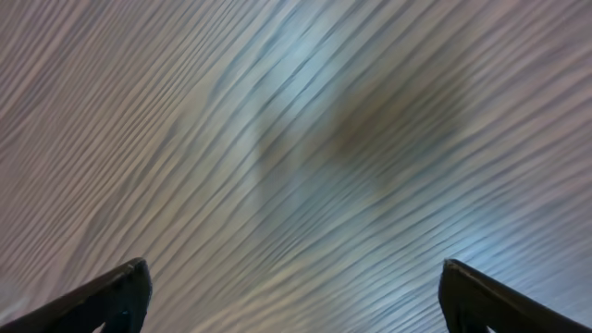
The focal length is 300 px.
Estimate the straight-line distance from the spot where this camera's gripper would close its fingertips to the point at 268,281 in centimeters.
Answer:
13.8

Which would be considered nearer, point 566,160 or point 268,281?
point 566,160

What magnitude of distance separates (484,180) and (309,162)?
0.345ft

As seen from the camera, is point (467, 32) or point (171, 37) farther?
point (171, 37)

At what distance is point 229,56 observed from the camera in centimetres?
18.4

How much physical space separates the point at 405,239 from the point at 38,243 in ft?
0.97

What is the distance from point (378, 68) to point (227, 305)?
7.99 inches

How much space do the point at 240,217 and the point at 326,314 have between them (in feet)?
0.31

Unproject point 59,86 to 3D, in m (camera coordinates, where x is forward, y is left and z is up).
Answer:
(0.209, 0.165, 0.056)

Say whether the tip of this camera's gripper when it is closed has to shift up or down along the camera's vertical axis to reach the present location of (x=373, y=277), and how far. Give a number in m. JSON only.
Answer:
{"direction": "down", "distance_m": 0.042}

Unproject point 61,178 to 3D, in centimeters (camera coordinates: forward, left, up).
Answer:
(23.0, 18.0, -1.0)

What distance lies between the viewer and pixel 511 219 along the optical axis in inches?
7.11

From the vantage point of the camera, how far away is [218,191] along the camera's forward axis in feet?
0.69

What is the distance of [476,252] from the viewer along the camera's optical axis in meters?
0.19

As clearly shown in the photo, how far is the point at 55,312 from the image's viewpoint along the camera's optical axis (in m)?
0.06

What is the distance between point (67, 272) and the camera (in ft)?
0.83

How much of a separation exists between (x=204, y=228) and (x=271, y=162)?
7.3 cm

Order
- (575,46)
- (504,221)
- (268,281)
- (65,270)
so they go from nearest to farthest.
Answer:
(575,46) < (504,221) < (268,281) < (65,270)

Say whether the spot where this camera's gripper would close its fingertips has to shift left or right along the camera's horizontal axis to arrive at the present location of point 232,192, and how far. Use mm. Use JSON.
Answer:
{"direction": "left", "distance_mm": 42}

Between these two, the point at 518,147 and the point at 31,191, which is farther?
the point at 31,191

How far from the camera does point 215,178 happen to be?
20.7cm

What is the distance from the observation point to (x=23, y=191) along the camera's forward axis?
0.24m

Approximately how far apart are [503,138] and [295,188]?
126 mm

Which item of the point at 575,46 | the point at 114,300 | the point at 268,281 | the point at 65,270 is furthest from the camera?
the point at 65,270

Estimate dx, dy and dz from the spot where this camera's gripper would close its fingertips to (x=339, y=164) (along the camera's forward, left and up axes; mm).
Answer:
(95, -29, 36)

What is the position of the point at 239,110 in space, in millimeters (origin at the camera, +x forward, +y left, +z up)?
(192, 35, 35)

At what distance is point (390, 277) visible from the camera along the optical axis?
20.4 centimetres
